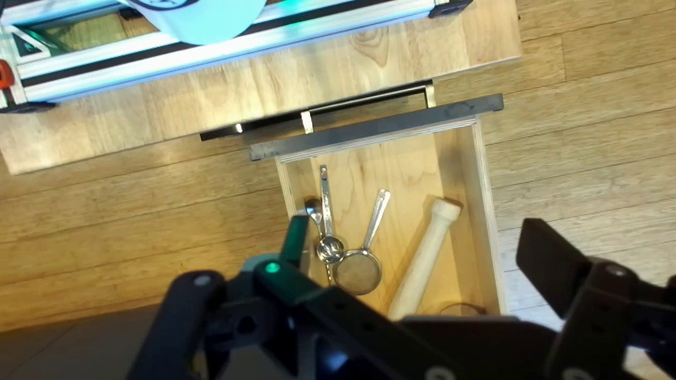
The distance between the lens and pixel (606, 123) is 111.2 cm.
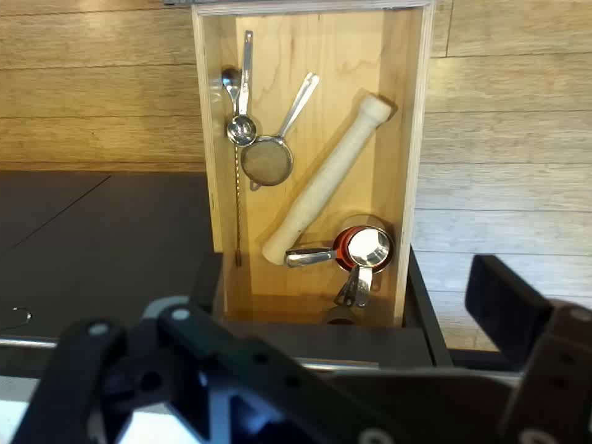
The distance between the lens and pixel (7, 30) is 125.8 cm.
